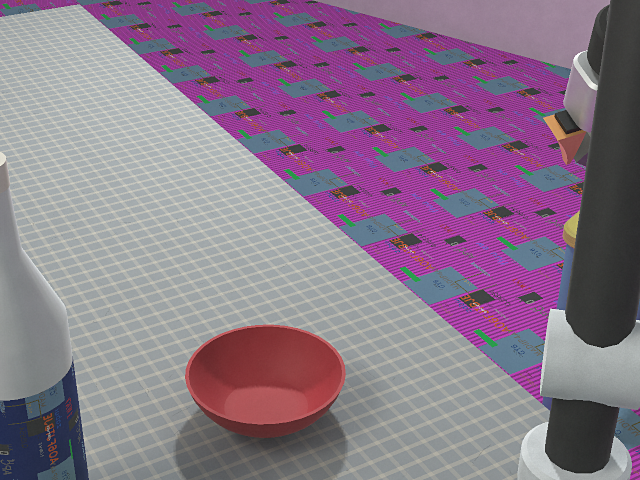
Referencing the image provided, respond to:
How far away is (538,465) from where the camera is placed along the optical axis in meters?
0.806

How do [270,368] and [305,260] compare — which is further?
[305,260]

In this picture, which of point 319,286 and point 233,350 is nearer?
point 233,350

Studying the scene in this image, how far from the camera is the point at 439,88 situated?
3437 mm

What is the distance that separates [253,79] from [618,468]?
2799 mm

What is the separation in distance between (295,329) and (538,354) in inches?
55.04

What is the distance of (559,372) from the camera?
0.750 meters

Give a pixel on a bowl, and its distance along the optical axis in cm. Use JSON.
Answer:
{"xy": [265, 379], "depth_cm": 93.8}

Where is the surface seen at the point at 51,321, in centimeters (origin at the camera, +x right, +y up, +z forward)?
(-17.0, -5.2, 68.5)

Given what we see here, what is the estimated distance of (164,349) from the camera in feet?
3.219

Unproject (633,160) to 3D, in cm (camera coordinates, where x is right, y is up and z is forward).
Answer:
(20.2, 5.1, 69.6)

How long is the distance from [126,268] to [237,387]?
232 mm

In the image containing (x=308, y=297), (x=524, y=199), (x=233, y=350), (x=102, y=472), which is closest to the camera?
(x=102, y=472)

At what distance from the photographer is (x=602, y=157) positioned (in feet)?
2.316

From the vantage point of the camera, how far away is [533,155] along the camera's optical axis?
303.7 cm

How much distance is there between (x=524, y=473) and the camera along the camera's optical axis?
81.8 cm

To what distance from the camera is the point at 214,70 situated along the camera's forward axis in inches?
139.48

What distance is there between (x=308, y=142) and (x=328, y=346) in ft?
7.228
